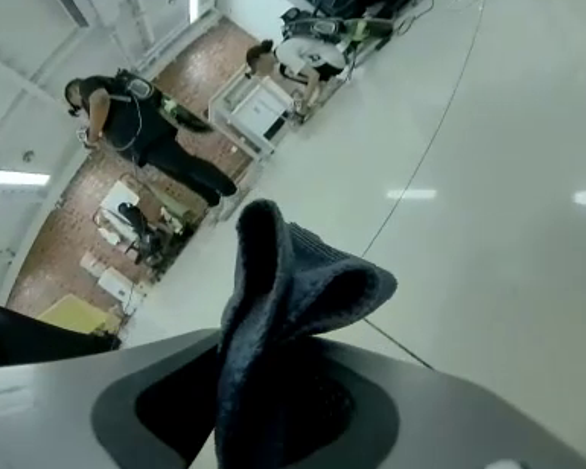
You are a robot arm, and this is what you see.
camera-to-point at column 73, row 192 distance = 2.71 meters
the point at column 87, row 267 z-depth = 2.91 meters
the point at column 245, row 6 camera distance = 2.92 meters
farther one between the point at column 428, row 35 and the point at column 92, row 273 = the point at column 92, row 273
depth to the point at column 206, row 67 = 3.52 meters
the point at column 172, row 43 distance from lens = 3.10 meters
spatial distance the point at column 92, row 273 to the point at column 73, row 192 = 1.41 meters
